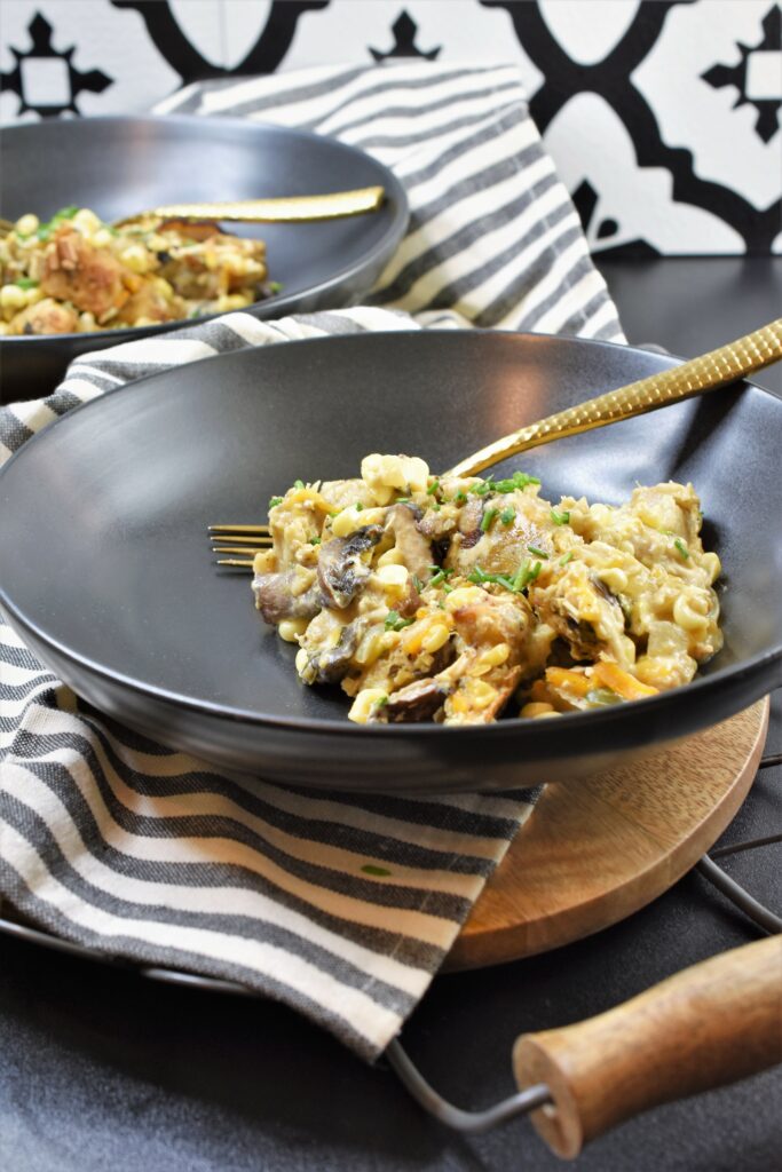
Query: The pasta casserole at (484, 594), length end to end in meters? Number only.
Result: 0.136
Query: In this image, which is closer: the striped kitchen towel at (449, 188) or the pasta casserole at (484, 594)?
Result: pasta casserole
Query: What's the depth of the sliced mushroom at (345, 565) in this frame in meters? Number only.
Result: 0.601
